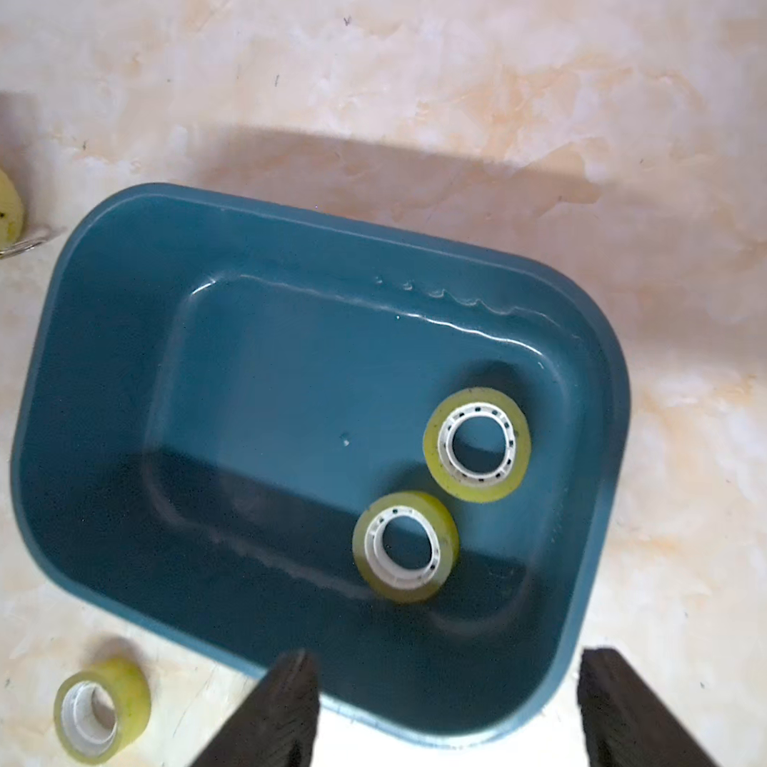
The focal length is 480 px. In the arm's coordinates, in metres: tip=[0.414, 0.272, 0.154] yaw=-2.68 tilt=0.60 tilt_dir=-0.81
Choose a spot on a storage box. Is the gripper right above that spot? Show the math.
Storage box: pixel (271, 353)
Where the gripper would land: (498, 567)
Offset right in the image: about -0.121 m
Offset up in the image: about 0.102 m
Image right, in the arm's axes = (cos(yaw), sin(yaw)) = (cos(-2.68), sin(-2.68)) = (-0.895, -0.445)
Image up, in the arm's axes = (-sin(yaw), cos(yaw)) = (0.445, -0.895)
Move = offset right * image right + offset up * image up = -0.121 * (-0.895, -0.445) + 0.102 * (0.445, -0.895) = (0.154, -0.037) m
New position = tip + move = (0.414, 0.272) + (0.154, -0.037) = (0.568, 0.235) m
Distance to move = sqrt(0.154^2 + (-0.037)^2) = 0.158 m
Lined up (within 0.02 m)? 0.158 >= 0.02, so no
